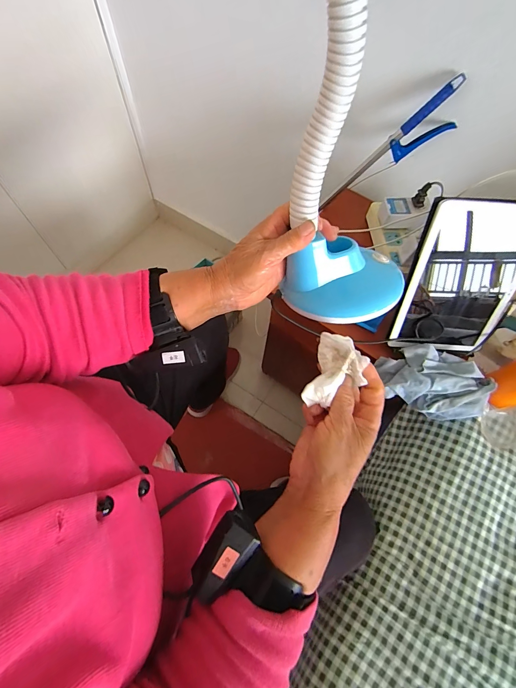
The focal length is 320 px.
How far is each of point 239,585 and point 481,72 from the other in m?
0.770

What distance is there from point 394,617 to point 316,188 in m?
0.563

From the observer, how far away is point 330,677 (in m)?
0.420

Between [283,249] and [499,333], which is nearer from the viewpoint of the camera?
[283,249]

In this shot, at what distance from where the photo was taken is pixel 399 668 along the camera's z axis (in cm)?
41.7

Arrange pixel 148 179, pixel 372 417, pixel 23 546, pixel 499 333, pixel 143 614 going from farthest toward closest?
pixel 148 179 > pixel 499 333 > pixel 372 417 > pixel 143 614 > pixel 23 546

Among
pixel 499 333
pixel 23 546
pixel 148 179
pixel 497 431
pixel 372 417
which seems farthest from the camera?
pixel 148 179

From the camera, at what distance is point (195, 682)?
0.233 meters

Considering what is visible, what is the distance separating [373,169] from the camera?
0.628 meters

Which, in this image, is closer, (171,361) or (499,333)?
(171,361)

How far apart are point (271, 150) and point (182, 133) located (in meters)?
0.310

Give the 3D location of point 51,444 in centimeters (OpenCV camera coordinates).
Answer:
(-14.3, 6.9, 21.9)

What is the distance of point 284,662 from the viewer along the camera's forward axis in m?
0.238

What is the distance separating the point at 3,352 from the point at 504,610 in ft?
2.237

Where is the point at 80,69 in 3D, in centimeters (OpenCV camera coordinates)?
(-43.6, -67.4, 77.8)

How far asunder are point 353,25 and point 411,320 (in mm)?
413

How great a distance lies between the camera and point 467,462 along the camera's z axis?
1.707 ft

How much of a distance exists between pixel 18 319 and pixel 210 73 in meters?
1.016

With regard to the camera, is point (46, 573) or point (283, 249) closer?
point (46, 573)

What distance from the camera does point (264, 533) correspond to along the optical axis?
0.283m

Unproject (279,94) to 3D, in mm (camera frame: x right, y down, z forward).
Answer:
(66, -773, 979)

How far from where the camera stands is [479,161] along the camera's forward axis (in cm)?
56.9

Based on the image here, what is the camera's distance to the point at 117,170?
1070 millimetres
